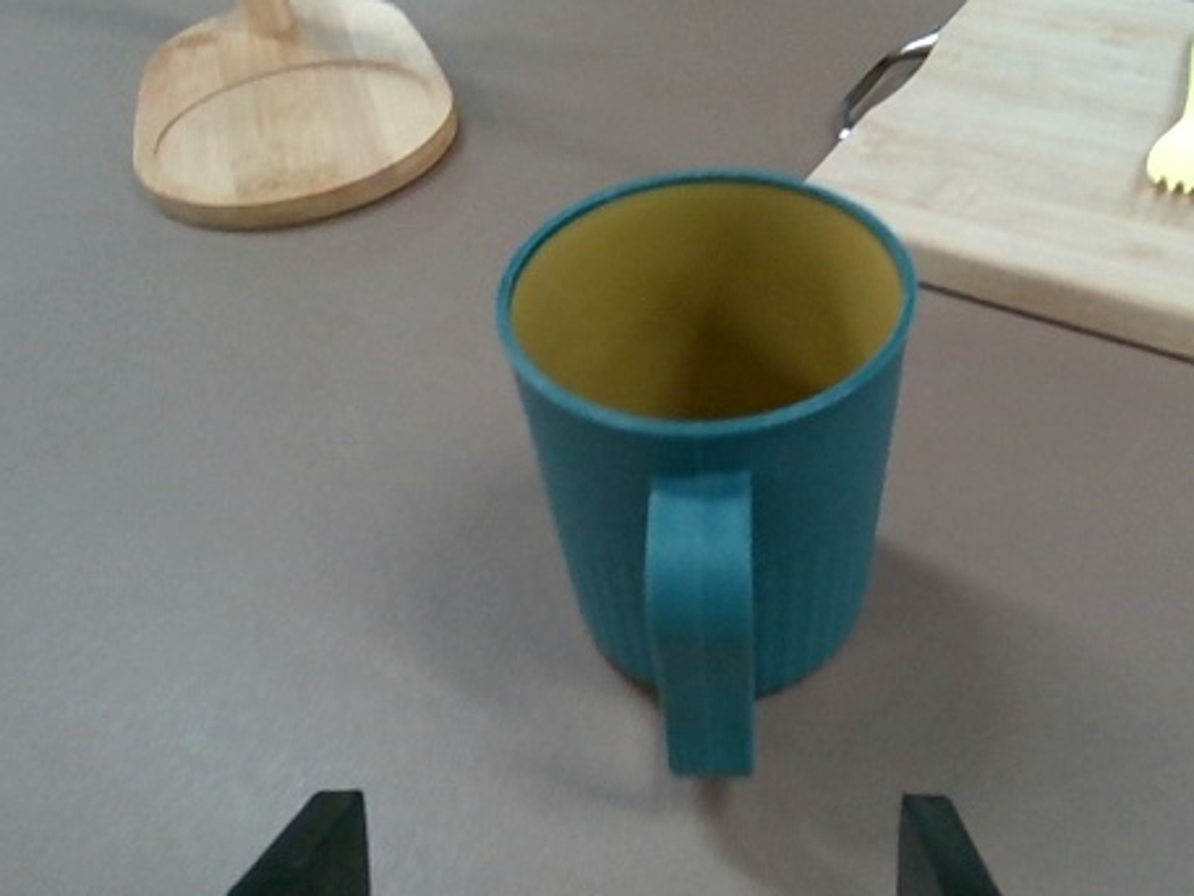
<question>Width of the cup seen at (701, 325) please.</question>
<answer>7.2 centimetres</answer>
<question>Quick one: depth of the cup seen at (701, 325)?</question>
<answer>25.2 centimetres</answer>
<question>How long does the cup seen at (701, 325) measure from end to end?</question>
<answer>11.9 centimetres</answer>
